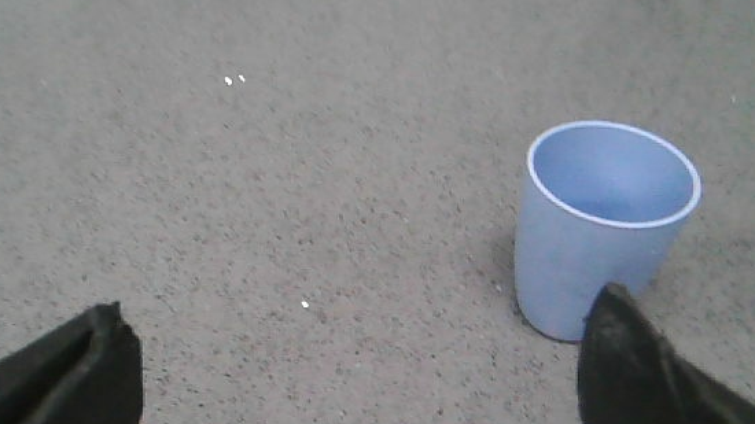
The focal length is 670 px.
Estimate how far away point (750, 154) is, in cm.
49.9
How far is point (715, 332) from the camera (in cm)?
38.0
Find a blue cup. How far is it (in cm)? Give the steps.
Position in the image: (611, 192)
Opposite edges: (527, 317), (641, 131)
Size in pixels = √((641 - 527)² + (317 - 131)²) = 218 px
Actual size ≈ 11.5 cm
Distance from the camera = focal length · actual size / size in pixels = 670 · 11.5 / 218 = 35.3 cm
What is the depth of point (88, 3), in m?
0.659
